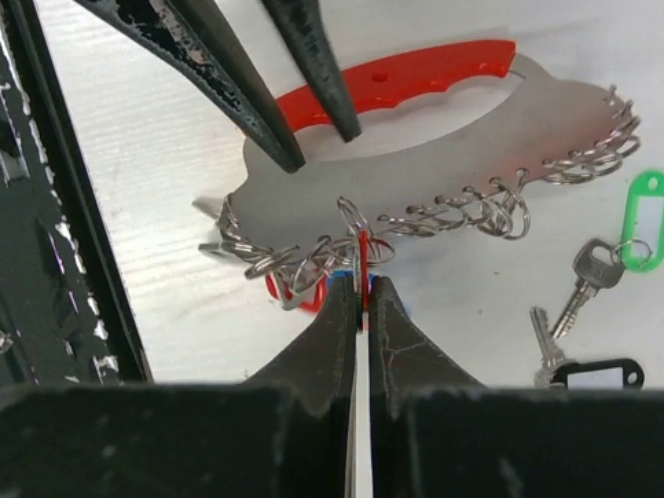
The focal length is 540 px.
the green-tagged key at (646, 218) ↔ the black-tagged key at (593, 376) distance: 82 millimetres
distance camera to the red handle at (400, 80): 224 millimetres
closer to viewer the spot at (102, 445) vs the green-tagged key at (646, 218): the spot at (102, 445)
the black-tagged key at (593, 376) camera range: 261 millimetres
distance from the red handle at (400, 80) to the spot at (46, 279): 182 millimetres
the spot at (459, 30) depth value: 222 millimetres
